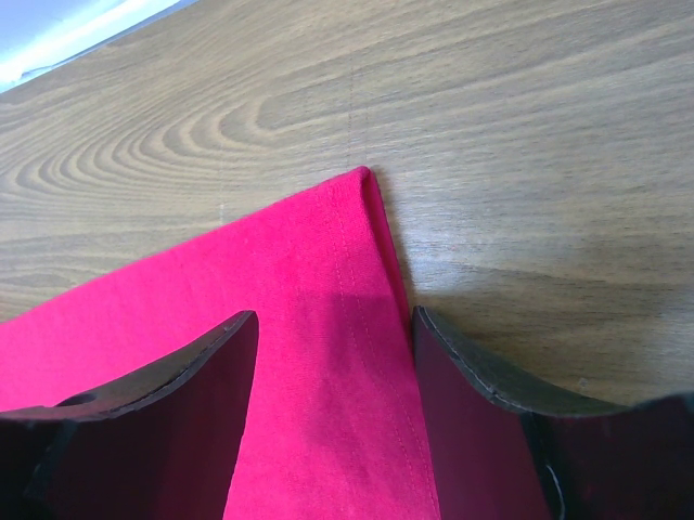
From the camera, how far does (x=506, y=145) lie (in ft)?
0.43

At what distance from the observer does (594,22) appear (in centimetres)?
11.8

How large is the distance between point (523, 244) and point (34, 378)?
1.153 ft

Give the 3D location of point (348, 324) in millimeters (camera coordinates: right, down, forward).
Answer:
(0, 24, 165)

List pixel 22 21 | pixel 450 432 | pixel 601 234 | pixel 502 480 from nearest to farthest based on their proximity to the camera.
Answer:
pixel 502 480 → pixel 450 432 → pixel 601 234 → pixel 22 21

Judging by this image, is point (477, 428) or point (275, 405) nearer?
point (477, 428)

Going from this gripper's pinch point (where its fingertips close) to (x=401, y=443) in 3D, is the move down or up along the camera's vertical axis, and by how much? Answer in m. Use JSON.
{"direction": "down", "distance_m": 0.048}

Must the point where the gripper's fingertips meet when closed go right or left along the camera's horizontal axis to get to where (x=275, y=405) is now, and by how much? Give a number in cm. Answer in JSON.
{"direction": "left", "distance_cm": 2.7}

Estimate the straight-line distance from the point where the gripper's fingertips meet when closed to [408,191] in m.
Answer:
0.05

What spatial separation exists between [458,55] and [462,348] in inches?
3.73

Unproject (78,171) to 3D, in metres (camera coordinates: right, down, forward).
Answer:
(-0.168, -0.057, 0.263)

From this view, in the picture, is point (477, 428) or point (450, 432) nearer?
point (477, 428)

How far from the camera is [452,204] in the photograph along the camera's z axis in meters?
0.14

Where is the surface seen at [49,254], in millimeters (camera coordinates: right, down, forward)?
(-206, -6, 292)

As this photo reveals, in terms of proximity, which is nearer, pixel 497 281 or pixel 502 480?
pixel 502 480

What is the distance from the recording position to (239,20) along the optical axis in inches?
7.31

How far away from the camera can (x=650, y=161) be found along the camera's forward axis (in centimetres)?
11.4

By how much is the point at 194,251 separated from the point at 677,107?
0.19 m

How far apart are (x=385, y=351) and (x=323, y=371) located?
3.1cm

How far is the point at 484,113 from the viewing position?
0.14 meters

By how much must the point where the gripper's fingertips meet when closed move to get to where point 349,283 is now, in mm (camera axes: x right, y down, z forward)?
(5, -12, 14)

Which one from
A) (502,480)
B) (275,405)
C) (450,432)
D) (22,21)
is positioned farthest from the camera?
(22,21)

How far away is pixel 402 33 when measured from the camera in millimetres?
147

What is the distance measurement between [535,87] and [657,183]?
44 millimetres

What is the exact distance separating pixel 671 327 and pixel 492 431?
0.08 m

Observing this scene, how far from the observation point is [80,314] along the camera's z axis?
27.0 cm

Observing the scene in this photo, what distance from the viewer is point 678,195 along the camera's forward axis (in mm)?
111
